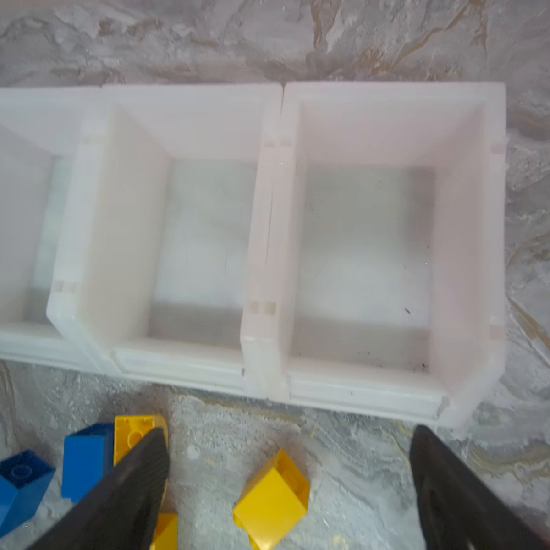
**In an upside-down mirrored copy of this picture, flipped only top to bottom, which half holds the part of the containers at <363, 388>: left or right?**
right

**To tow the containers at <363, 388> toward the nearer side edge of the picture, do you pull it left?**
no

